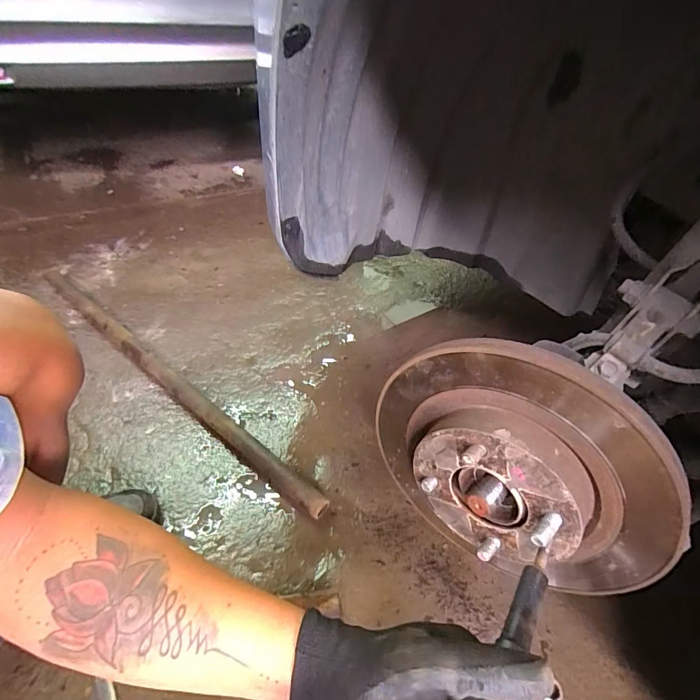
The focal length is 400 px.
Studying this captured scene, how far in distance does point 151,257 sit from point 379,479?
869mm

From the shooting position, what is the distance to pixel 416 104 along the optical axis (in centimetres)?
55.7

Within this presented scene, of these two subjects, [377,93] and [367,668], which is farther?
[377,93]

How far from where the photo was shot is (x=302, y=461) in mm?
693

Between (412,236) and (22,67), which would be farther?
(22,67)

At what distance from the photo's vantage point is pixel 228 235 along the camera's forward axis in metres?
1.201

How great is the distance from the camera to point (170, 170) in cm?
150.4

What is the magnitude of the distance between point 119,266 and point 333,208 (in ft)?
2.569

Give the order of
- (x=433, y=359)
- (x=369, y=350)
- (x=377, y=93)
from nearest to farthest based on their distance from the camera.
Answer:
1. (x=433, y=359)
2. (x=377, y=93)
3. (x=369, y=350)

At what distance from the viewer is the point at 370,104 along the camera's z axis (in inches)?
19.52

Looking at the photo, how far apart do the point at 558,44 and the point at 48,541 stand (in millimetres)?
692

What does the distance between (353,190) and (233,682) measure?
0.517m

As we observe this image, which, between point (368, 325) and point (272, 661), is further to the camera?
point (368, 325)

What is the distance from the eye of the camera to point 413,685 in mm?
215

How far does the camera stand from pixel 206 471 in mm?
658

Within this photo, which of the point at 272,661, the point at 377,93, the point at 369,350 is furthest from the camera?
the point at 369,350

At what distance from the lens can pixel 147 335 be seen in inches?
34.75

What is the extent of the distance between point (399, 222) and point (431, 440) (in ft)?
1.301

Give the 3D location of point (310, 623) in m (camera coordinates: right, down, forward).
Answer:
(-0.026, 0.175, 0.258)

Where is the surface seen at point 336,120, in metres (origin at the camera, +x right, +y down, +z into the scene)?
(-0.015, -0.259, 0.457)

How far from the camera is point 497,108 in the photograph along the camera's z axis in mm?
576

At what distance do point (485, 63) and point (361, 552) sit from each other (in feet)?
2.208

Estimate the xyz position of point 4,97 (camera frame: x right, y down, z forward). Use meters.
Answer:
(-1.573, -1.149, 1.841)
